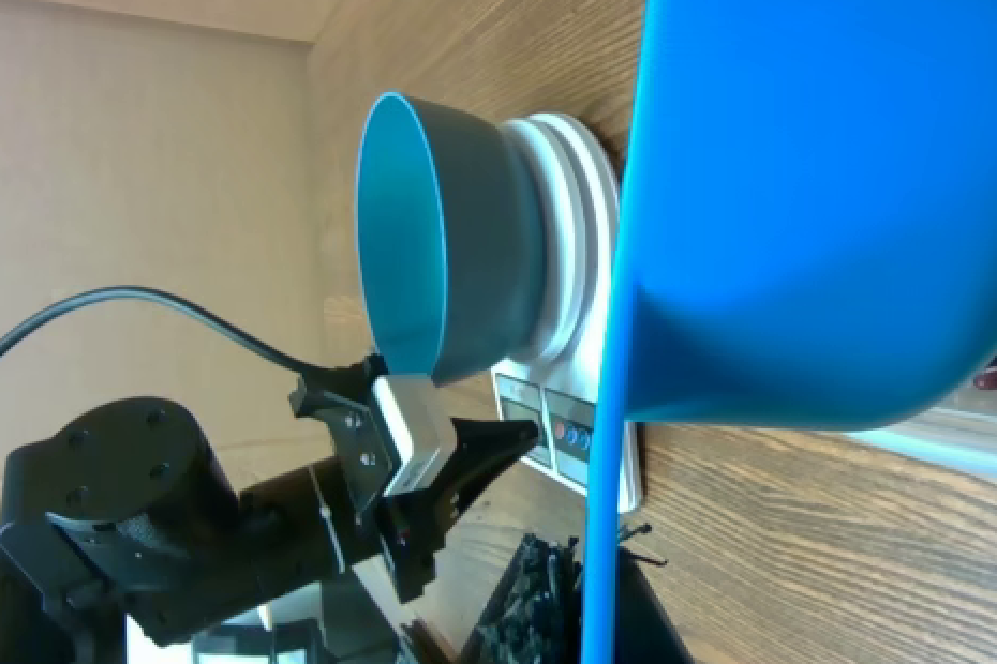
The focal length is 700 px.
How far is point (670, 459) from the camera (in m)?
0.358
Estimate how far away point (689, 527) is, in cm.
34.8
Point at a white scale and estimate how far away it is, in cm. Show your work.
Position in the image: (547, 373)
Edge pixels: (548, 475), (560, 113)
Size in the image = sqrt((560 - 548)**2 + (475 - 113)**2) = 362 px
Real size ~ 22.2 cm
Distance from the camera = focal length * real size / size in the image = 700 * 22.2 / 362 = 42.9 cm
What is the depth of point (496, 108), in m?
0.508
